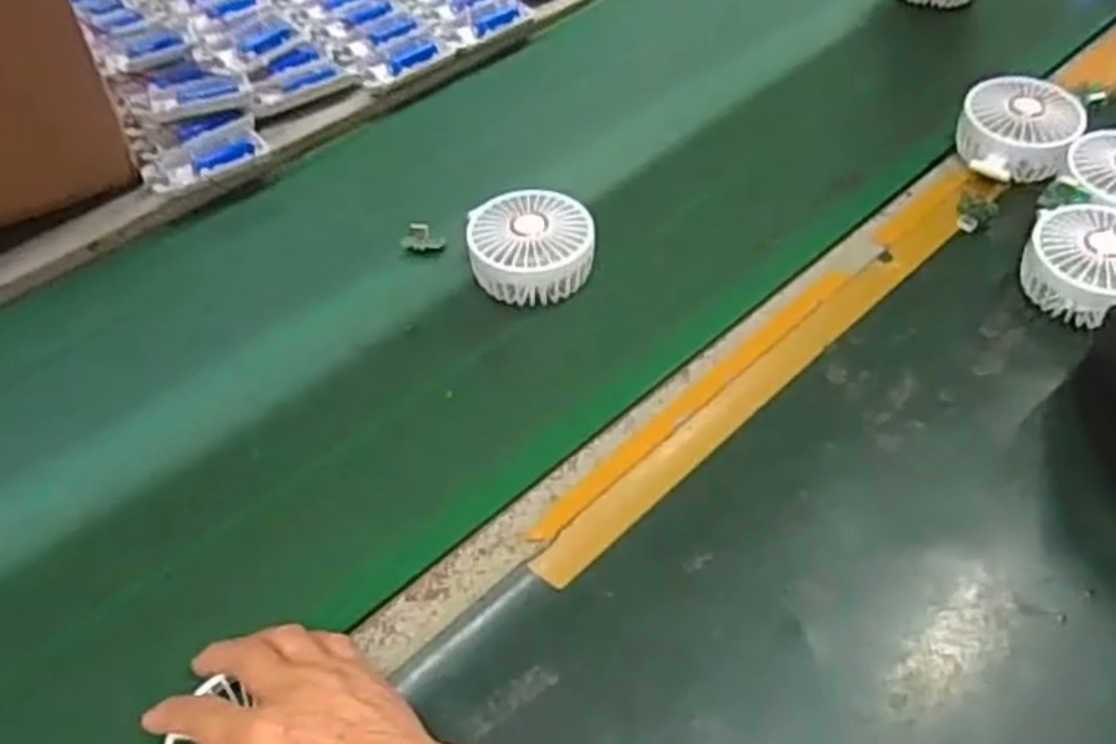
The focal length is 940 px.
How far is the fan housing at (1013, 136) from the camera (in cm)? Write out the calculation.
Endpoints: (956, 127), (1087, 127)
Actual span ≈ 10.1 cm
Span in pixels = 1087 - 956 = 131 px
Distance = focal length * actual span / span in pixels = 940 * 10.1 / 131 = 72.5 cm
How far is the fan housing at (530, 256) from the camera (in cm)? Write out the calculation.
Endpoints: (465, 246), (596, 246)
Actual span ≈ 9.4 cm
Span in pixels = 596 - 465 = 131 px
Distance = focal length * actual span / span in pixels = 940 * 9.4 / 131 = 67.5 cm
